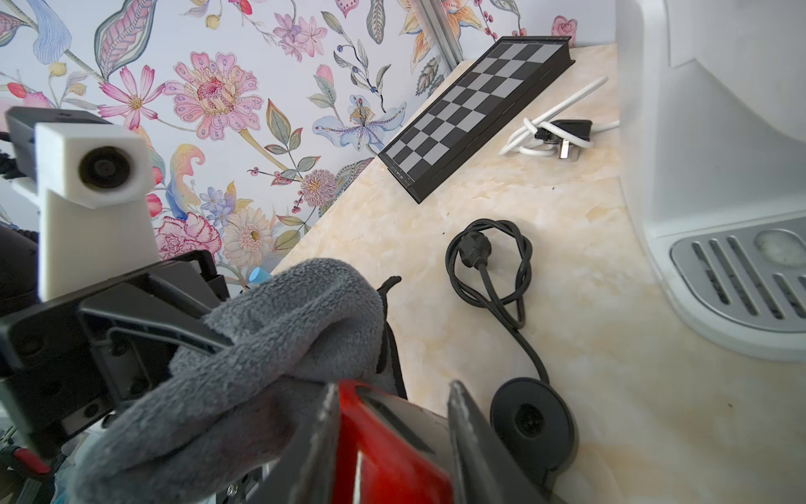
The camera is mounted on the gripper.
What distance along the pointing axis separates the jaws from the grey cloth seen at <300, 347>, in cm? ~1.5 cm
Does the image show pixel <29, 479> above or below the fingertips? Below
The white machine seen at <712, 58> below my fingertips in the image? Nope
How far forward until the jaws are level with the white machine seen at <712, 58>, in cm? ~10.1 cm
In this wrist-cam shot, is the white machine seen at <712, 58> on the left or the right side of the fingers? Right
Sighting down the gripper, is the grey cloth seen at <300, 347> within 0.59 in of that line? Nope
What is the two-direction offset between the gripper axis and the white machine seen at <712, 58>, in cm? Right: 15.6 cm / up: 10.1 cm
